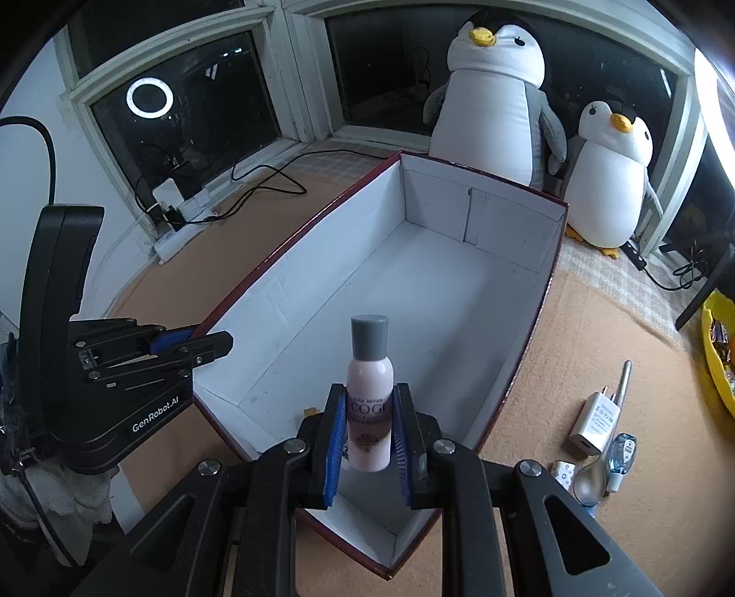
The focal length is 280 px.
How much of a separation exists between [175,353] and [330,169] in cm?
45.2

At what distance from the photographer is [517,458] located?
191 mm

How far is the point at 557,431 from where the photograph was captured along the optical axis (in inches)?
7.66

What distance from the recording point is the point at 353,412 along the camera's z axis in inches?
4.41

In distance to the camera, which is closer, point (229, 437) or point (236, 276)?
point (229, 437)

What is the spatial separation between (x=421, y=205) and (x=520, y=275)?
5.65 inches

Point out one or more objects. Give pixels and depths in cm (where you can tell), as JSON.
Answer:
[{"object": "spoon", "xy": [597, 464]}, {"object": "penguins", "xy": [494, 96], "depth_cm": 23.5}, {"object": "charger", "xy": [595, 420], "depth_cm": 17.2}, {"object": "bottle", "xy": [370, 391], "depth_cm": 10.9}]

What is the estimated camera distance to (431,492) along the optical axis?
65 millimetres

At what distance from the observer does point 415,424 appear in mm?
91

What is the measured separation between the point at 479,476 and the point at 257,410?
0.740ft

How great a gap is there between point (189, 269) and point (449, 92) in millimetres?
457

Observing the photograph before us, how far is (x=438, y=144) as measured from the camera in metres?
0.339

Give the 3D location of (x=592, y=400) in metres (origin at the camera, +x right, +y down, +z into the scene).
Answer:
(0.198, 0.072, 0.186)

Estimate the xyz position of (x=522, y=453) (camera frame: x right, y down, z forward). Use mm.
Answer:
(128, 112, 192)

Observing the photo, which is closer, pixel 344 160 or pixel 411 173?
pixel 411 173

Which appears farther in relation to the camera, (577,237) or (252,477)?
(577,237)

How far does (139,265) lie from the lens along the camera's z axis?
387 mm

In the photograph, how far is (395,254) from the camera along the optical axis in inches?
12.71
